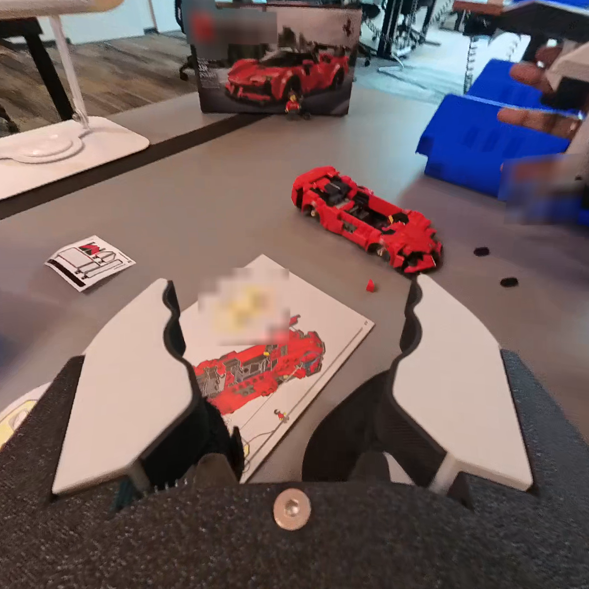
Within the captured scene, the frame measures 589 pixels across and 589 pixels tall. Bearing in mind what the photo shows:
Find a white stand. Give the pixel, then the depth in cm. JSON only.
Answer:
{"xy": [39, 151], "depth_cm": 40.2}

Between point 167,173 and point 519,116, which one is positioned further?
point 167,173

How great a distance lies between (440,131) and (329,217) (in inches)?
7.70

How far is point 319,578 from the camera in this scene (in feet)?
0.14

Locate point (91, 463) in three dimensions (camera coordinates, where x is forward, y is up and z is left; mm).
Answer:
(60, -33, 40)

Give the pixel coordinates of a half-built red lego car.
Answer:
(365, 220)

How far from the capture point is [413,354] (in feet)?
0.27

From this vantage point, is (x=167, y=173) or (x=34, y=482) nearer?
(x=34, y=482)

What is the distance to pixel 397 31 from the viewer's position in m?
3.67

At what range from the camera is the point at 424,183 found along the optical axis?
416mm

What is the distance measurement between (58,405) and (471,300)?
29.7 centimetres

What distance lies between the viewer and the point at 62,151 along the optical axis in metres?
0.41

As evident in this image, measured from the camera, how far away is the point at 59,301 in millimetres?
255

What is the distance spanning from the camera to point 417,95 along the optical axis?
278.4cm

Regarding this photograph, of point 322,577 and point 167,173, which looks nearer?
point 322,577

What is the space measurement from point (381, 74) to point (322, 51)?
3.41 meters

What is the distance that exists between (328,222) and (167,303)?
0.808 ft

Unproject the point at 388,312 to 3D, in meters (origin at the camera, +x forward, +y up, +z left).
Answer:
(0.265, -0.015, -0.080)

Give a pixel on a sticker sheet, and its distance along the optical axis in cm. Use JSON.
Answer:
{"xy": [89, 263], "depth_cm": 28.0}

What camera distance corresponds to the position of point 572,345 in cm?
25.0

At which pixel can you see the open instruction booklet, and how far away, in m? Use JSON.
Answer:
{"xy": [275, 356], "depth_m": 0.231}
